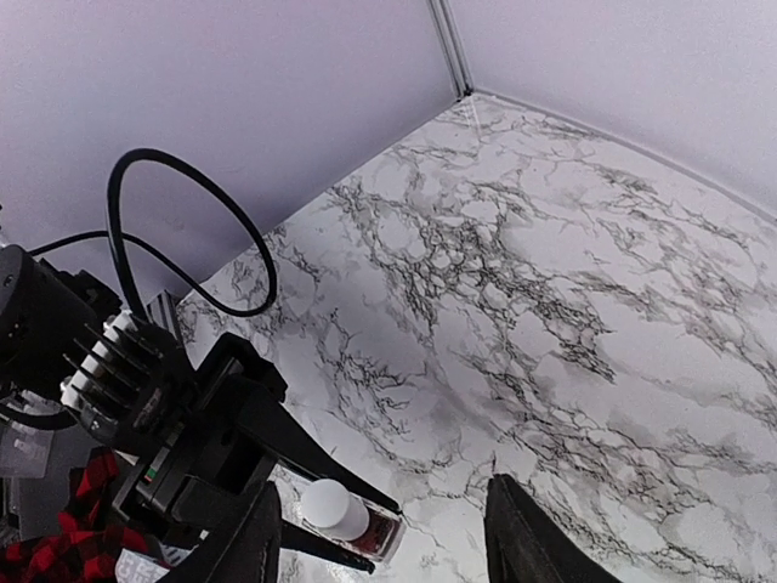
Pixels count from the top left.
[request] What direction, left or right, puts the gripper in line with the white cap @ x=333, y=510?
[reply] Left.
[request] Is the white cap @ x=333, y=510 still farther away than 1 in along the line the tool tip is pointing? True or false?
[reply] False.
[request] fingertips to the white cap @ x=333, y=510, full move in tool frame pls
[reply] Left 0.6 in; down 0.9 in; forward 0.5 in.
